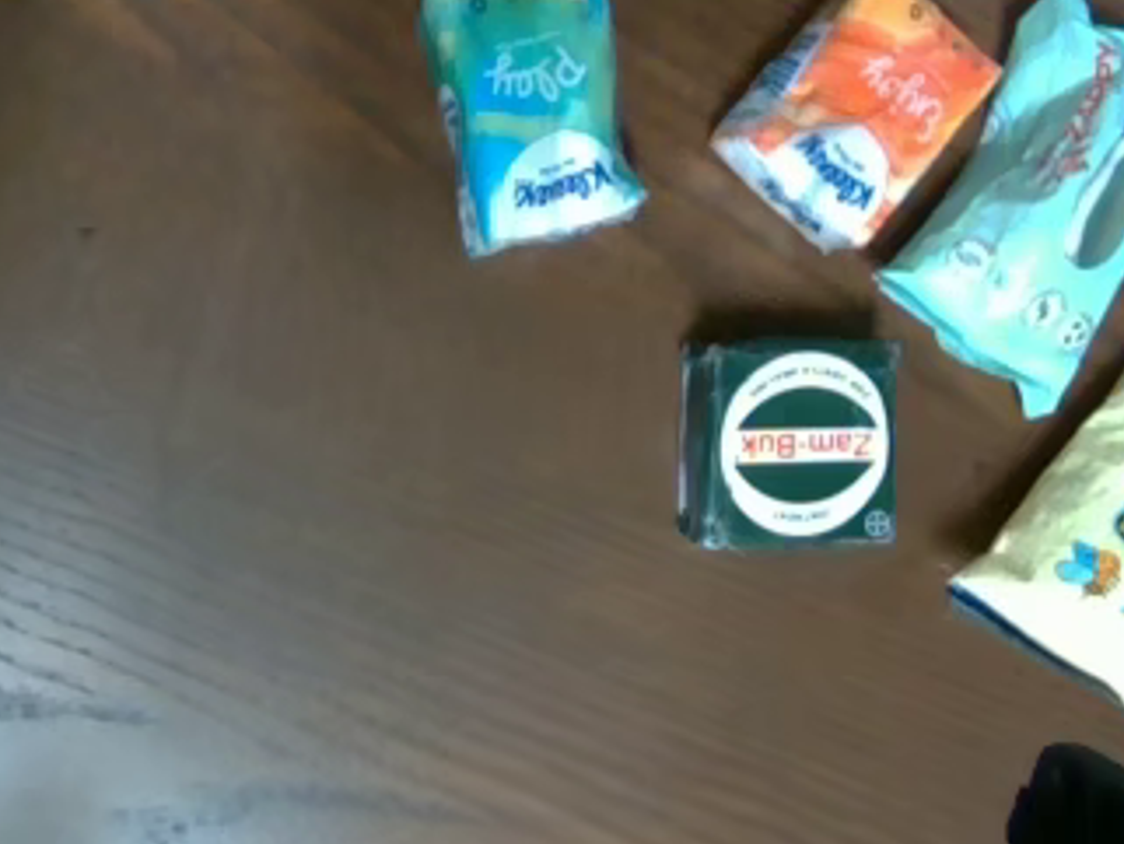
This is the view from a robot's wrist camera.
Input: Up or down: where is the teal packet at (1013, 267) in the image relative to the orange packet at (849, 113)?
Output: down
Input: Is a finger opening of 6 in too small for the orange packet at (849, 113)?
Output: no
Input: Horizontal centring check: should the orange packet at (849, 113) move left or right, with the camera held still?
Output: left
